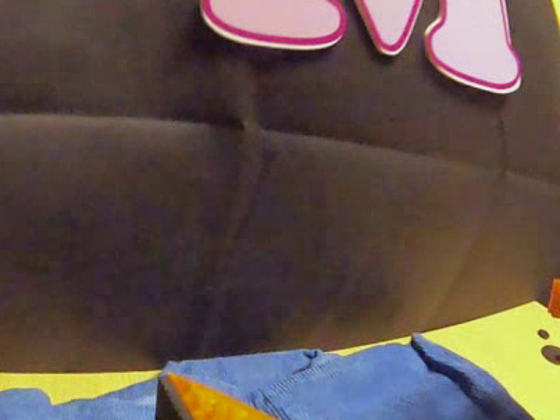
- the spot at (x=328, y=142) distance from lens: 359 mm.
- nearer of the spot at (x=121, y=206) and the spot at (x=292, y=257): The spot at (x=121, y=206).
- depth of the spot at (x=295, y=248): 382 mm.
- the spot at (x=346, y=274)/the spot at (x=84, y=288) farther from lens: The spot at (x=346, y=274).
- real distance the spot at (x=31, y=392) to the spot at (x=121, y=206): 187 mm.
- the spot at (x=31, y=392) depth: 284 mm.
